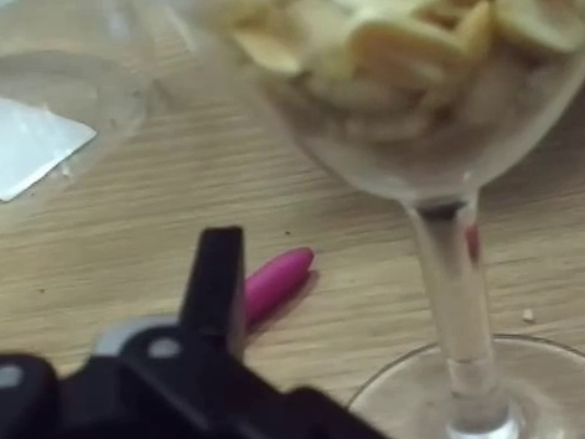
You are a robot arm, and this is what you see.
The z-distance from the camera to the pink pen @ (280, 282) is 27.6 cm.
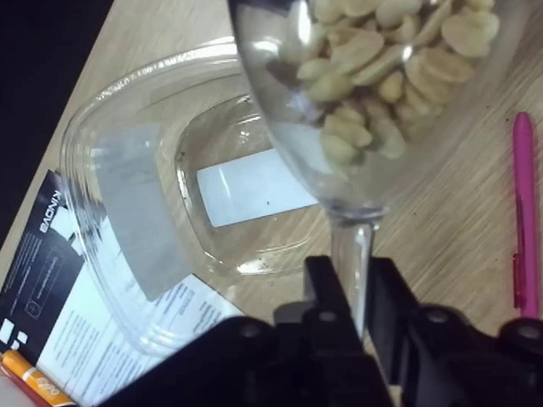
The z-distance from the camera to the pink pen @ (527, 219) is 36.4 cm.
